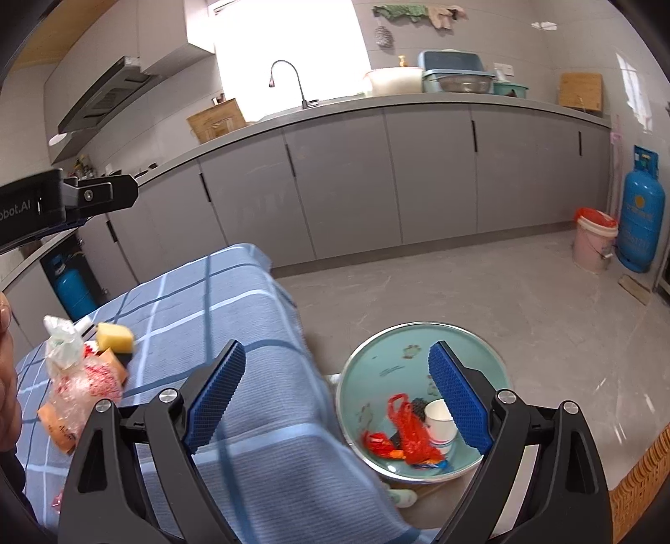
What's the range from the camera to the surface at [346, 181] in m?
1.059
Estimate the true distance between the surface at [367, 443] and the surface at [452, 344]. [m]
0.212
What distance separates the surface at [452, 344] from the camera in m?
0.336
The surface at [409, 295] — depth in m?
1.026
